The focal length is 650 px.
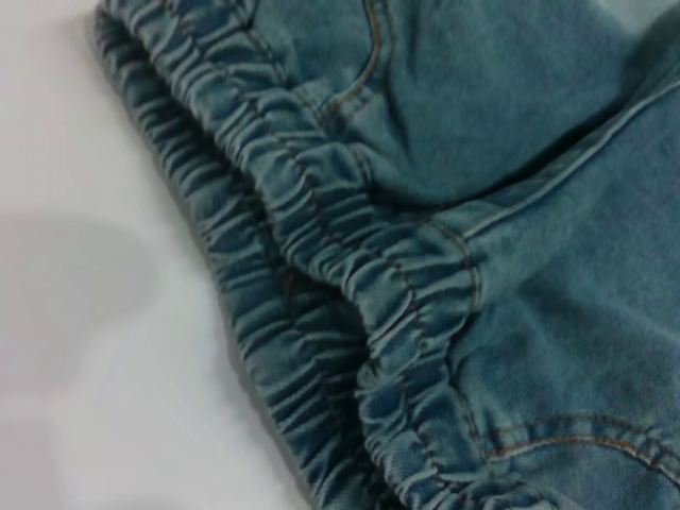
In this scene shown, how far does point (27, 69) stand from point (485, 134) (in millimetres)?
176

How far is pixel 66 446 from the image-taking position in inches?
7.00

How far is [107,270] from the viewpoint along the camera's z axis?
0.652 feet

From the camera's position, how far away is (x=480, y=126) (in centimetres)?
27.7

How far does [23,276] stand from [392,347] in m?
0.110

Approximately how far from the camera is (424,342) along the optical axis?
0.205 m

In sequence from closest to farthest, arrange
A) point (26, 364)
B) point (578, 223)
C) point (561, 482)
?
point (26, 364)
point (561, 482)
point (578, 223)

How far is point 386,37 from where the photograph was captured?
10.71 inches

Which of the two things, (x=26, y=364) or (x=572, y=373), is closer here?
(x=26, y=364)

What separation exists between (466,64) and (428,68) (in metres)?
0.019

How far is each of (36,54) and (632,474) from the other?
25.3 cm

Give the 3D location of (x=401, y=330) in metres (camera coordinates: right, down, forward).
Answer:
(0.021, 0.022, 0.200)

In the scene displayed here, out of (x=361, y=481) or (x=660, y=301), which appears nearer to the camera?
(x=361, y=481)

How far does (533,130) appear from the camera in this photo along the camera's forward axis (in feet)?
0.949

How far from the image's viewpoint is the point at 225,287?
0.690ft

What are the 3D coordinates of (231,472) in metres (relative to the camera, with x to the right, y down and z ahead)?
(-0.030, 0.064, 0.194)

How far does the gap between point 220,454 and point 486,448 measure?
0.089 metres

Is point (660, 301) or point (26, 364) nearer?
point (26, 364)

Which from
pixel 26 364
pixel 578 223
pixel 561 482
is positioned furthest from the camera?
pixel 578 223

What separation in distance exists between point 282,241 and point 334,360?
42 millimetres

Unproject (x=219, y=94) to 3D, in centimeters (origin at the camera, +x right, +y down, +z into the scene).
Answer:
(-3.8, -5.6, 22.0)

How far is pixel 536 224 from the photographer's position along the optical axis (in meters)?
0.250

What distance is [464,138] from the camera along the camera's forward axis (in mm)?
270
